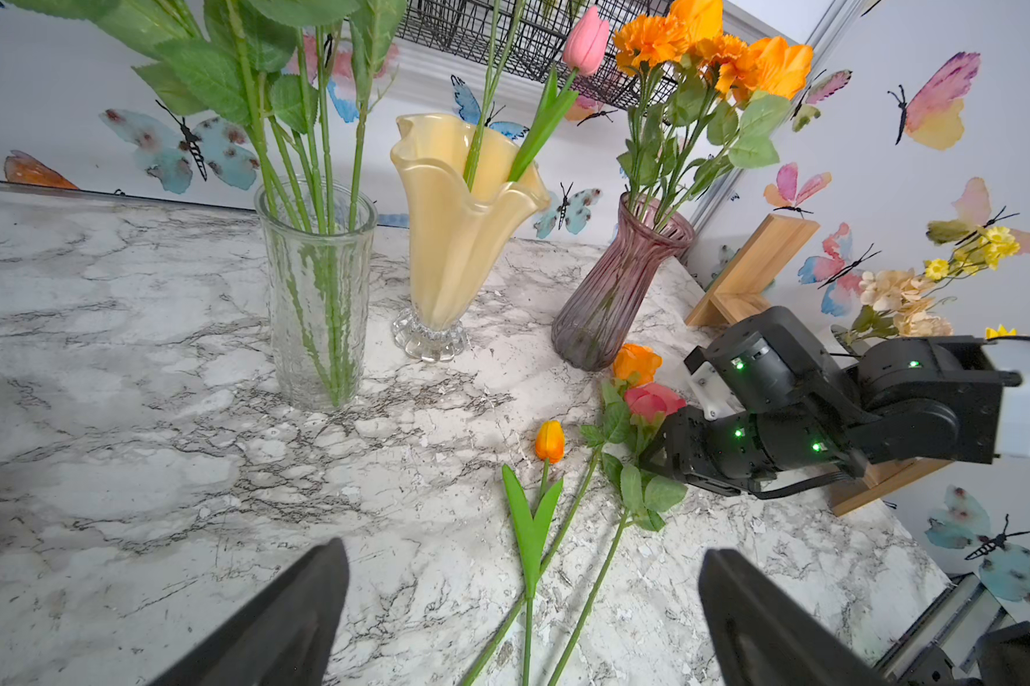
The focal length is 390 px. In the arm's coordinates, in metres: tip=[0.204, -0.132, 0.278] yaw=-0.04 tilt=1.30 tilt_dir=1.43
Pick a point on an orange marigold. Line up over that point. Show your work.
Orange marigold: pixel (651, 42)
Where the gripper would land: below the picture
Gap right in the picture ≈ 0.102 m
Gap up in the picture ≈ 0.422 m
Picture right, in the arm's axes = (cos(yaw), sin(yaw)) = (cos(-0.04), sin(-0.04)) = (0.999, -0.040)
Picture up, in the arm's axes = (-sin(yaw), cos(yaw)) = (0.040, 0.999)
Move = gap right × picture right + gap up × picture up = 0.102 × (0.999, -0.040) + 0.422 × (0.040, 0.999) = (0.119, 0.417) m
Goal = tip + move = (0.204, -0.132) + (0.119, 0.417) = (0.323, 0.285) m
Length of the move = √(0.119² + 0.417²) = 0.434 m
Lined up to begin with (within 0.02 m)? 0.434 ≥ 0.02, so no
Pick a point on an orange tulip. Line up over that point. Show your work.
Orange tulip: pixel (549, 437)
Where the gripper would land: below the picture
Gap right in the picture ≈ 0.116 m
Gap up in the picture ≈ 0.207 m
Picture right, in the arm's axes = (cos(yaw), sin(yaw)) = (cos(-0.04), sin(-0.04)) = (0.999, -0.040)
Picture up, in the arm's axes = (-sin(yaw), cos(yaw)) = (0.040, 0.999)
Move = gap right × picture right + gap up × picture up = 0.116 × (0.999, -0.040) + 0.207 × (0.040, 0.999) = (0.124, 0.202) m
Goal = tip + move = (0.204, -0.132) + (0.124, 0.202) = (0.328, 0.070) m
Length of the move = √(0.124² + 0.202²) = 0.237 m
Lined up to begin with (within 0.02 m)? 0.237 ≥ 0.02, so no
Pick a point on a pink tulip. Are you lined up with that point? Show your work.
Pink tulip: pixel (584, 49)
Where the gripper would land: below the picture
Gap right in the picture ≈ 0.035 m
Gap up in the picture ≈ 0.369 m
Picture right, in the arm's axes = (cos(yaw), sin(yaw)) = (cos(-0.04), sin(-0.04)) = (0.999, -0.040)
Picture up, in the arm's axes = (-sin(yaw), cos(yaw)) = (0.040, 0.999)
Move = gap right × picture right + gap up × picture up = 0.035 × (0.999, -0.040) + 0.369 × (0.040, 0.999) = (0.050, 0.367) m
Goal = tip + move = (0.204, -0.132) + (0.050, 0.367) = (0.254, 0.235) m
Length of the move = √(0.050² + 0.367²) = 0.370 m
Lined up (within 0.02 m)? 0.370 ≥ 0.02, so no
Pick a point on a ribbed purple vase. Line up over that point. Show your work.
Ribbed purple vase: pixel (593, 323)
Where the gripper would land: below the picture
Gap right in the picture ≈ 0.167 m
Gap up in the picture ≈ 0.355 m
Picture right, in the arm's axes = (cos(yaw), sin(yaw)) = (cos(-0.04), sin(-0.04)) = (0.999, -0.040)
Picture up, in the arm's axes = (-sin(yaw), cos(yaw)) = (0.040, 0.999)
Move = gap right × picture right + gap up × picture up = 0.167 × (0.999, -0.040) + 0.355 × (0.040, 0.999) = (0.181, 0.348) m
Goal = tip + move = (0.204, -0.132) + (0.181, 0.348) = (0.385, 0.216) m
Length of the move = √(0.181² + 0.348²) = 0.392 m
Lined up to begin with (within 0.02 m)? 0.392 ≥ 0.02, so no
